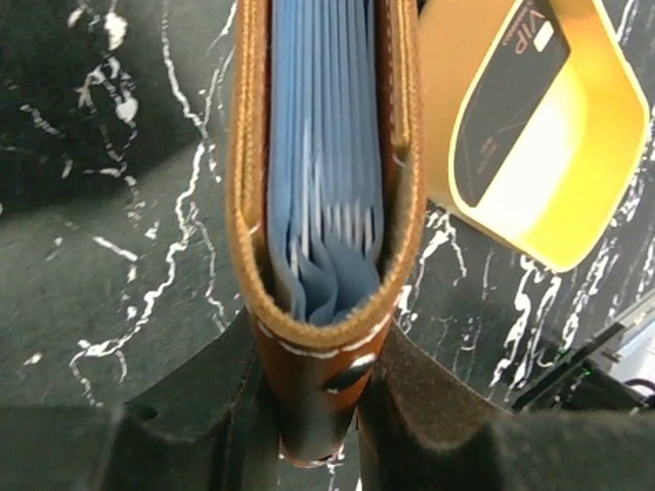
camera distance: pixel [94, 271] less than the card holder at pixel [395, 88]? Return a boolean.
False

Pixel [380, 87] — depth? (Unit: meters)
About 0.074 meters

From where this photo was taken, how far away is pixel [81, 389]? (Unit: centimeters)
About 20.0 centimeters

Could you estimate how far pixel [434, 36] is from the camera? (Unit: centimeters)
About 21.2 centimeters

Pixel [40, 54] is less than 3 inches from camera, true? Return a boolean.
False

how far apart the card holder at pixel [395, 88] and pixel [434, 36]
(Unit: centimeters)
About 15.4 centimeters

